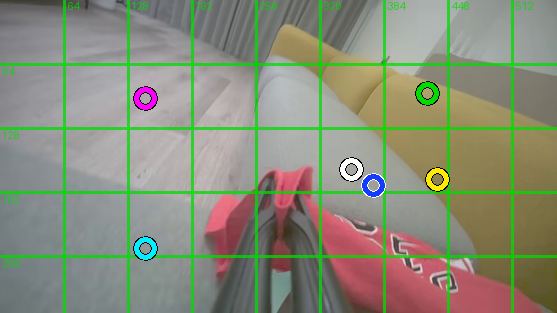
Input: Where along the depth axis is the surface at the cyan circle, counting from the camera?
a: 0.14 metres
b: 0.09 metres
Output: a: 0.14 metres
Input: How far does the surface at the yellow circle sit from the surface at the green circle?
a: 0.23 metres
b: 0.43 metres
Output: b: 0.43 metres
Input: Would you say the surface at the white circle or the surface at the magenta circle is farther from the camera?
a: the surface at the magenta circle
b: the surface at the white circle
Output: a: the surface at the magenta circle
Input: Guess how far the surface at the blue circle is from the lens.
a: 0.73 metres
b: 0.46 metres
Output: b: 0.46 metres
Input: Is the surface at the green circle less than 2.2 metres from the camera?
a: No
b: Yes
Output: b: Yes
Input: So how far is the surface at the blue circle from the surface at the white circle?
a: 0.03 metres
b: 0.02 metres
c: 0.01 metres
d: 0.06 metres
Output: d: 0.06 metres
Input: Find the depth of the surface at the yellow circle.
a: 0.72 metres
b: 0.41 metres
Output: a: 0.72 metres
